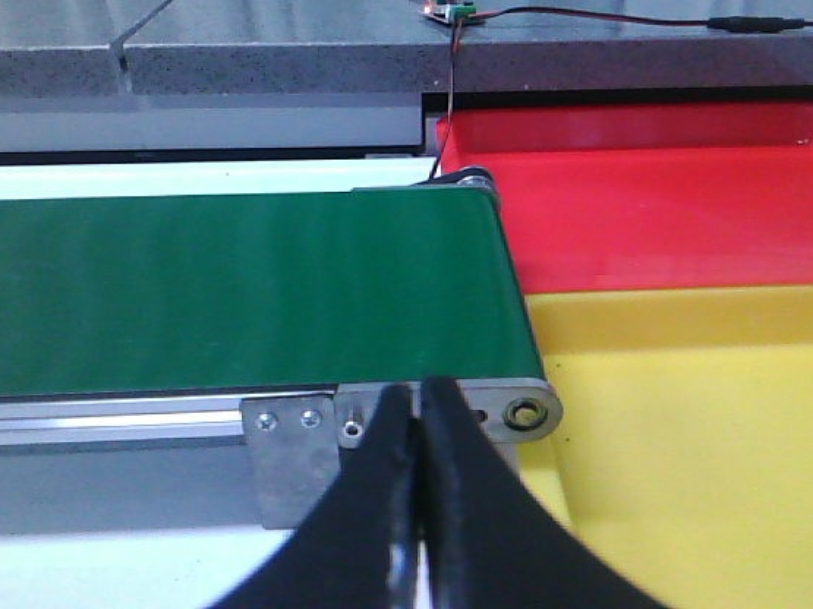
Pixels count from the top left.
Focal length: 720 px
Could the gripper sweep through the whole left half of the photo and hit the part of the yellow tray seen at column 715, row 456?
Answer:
no
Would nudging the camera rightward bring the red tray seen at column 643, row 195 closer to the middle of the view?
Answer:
yes
